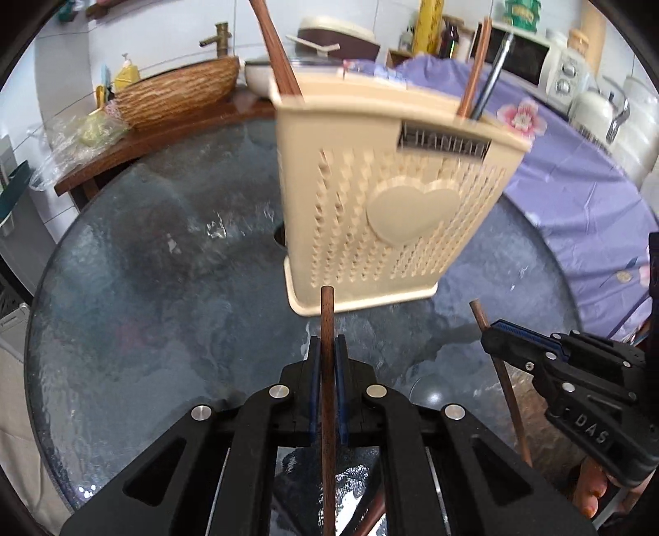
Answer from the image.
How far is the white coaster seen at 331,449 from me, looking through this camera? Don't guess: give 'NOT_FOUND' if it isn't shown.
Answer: NOT_FOUND
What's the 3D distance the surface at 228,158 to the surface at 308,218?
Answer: 31.9 cm
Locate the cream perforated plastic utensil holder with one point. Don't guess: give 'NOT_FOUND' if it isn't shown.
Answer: 379,198
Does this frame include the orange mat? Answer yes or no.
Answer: No
